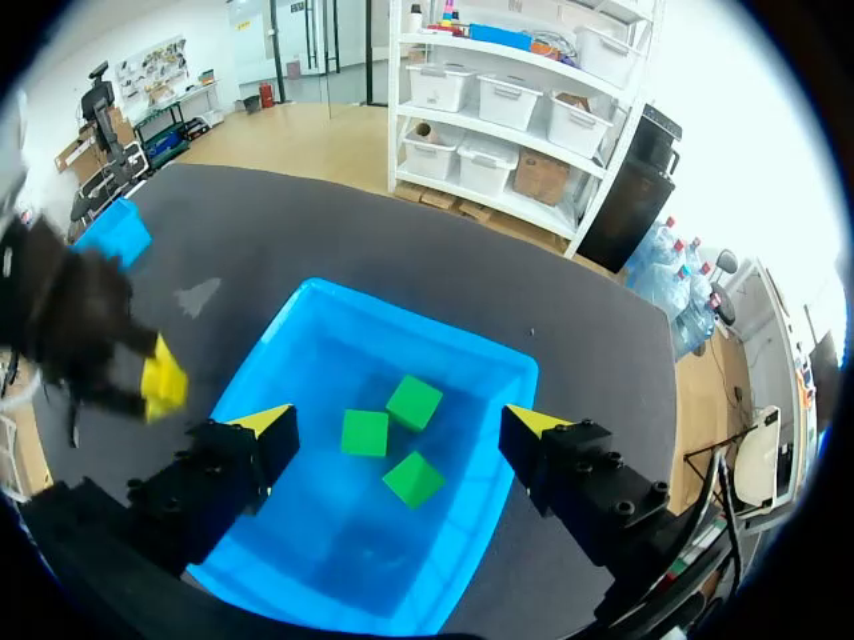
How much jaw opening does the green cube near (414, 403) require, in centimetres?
My estimate is 3.0 centimetres.

